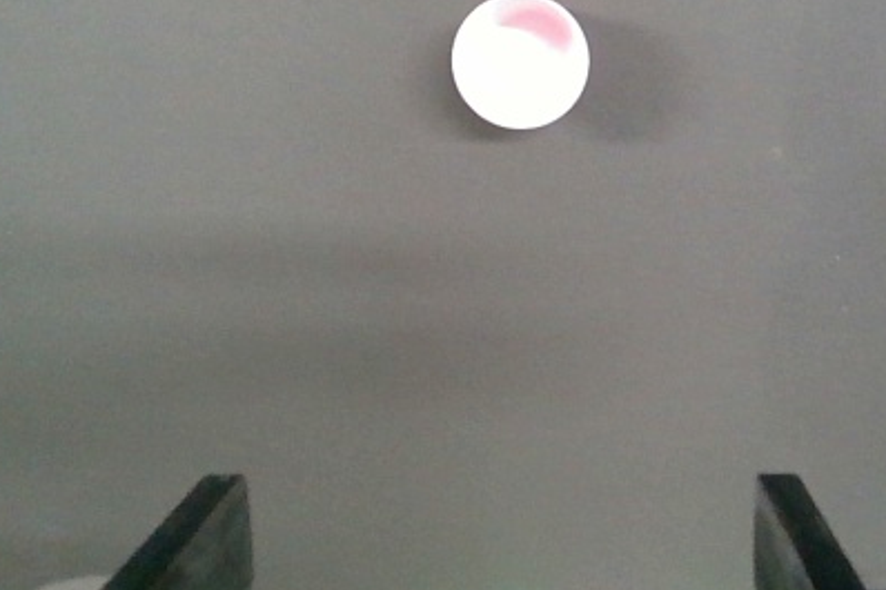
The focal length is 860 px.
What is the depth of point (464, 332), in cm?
61.9
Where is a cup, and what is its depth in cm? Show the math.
Location: (519, 65)
Endpoints: (450, 62), (591, 62)
Size in pixels = 591 − 450 = 141 px
True size ≈ 8.8 cm
Distance = focal length × true size / size in pixels = 860 × 8.8 / 141 = 53.7 cm
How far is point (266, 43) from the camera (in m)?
0.577
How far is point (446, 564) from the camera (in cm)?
66.9
